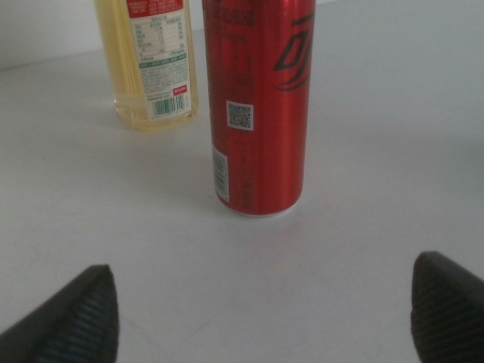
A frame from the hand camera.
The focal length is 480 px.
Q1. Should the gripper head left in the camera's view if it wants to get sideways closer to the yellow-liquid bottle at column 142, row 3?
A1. yes

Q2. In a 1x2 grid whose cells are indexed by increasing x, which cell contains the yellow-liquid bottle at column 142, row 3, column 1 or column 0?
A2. column 0

